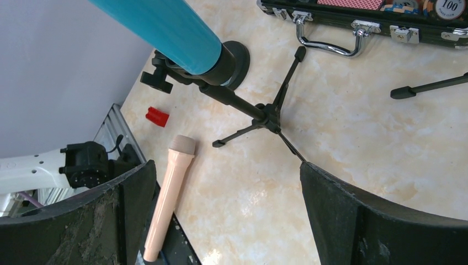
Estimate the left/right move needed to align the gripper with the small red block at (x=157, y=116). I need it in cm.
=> 17.1 centimeters to the left.
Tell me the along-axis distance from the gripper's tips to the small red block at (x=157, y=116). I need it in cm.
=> 30.3 centimeters.
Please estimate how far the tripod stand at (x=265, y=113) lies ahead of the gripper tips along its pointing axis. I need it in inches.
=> 5.9 inches.
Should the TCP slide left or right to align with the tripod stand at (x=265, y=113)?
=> Right.
